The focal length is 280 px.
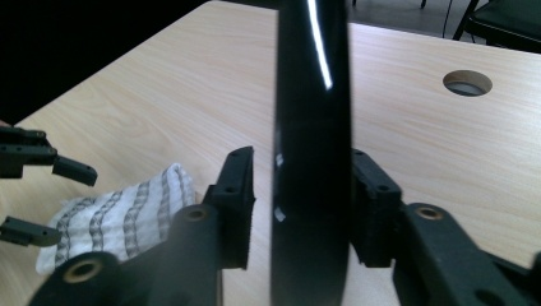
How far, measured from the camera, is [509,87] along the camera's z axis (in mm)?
309

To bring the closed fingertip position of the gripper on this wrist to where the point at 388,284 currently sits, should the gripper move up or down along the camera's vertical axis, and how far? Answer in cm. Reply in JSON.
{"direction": "down", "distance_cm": 9.5}

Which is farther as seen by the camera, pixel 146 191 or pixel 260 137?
pixel 260 137

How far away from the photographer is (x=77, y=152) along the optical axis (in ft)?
1.236

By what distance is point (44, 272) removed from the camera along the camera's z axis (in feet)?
0.877

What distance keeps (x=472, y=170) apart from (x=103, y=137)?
0.443 m

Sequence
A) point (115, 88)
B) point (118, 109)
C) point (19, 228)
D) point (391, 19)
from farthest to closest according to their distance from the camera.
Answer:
point (391, 19), point (115, 88), point (118, 109), point (19, 228)

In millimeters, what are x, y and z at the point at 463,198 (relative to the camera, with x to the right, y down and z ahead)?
(170, 40, 242)

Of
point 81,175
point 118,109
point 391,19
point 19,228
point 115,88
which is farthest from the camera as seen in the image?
point 391,19

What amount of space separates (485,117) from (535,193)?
9.1cm

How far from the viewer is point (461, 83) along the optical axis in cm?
34.7

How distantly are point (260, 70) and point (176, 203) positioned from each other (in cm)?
24.2

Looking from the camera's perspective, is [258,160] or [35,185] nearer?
[258,160]

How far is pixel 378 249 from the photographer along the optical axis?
0.254 ft

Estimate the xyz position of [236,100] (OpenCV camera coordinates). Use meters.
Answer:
(-0.046, -0.073, 0.383)

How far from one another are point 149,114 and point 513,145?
0.432 metres

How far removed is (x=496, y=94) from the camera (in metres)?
0.306

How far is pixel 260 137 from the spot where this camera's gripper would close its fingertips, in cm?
22.1

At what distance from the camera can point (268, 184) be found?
28.8cm

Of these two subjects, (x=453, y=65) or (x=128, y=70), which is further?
(x=128, y=70)

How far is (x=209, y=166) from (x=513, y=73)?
369 mm

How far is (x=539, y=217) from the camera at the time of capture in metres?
0.222

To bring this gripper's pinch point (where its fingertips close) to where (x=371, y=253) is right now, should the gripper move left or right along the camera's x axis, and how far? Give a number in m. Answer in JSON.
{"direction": "right", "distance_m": 0.020}

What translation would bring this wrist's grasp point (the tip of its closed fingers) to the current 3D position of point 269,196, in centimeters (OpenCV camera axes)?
(-0.9, 3.8, 16.7)

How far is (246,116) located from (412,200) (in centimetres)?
21.2

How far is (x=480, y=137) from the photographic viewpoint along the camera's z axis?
0.909ft

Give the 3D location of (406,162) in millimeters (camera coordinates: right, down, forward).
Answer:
(135, 10, 274)
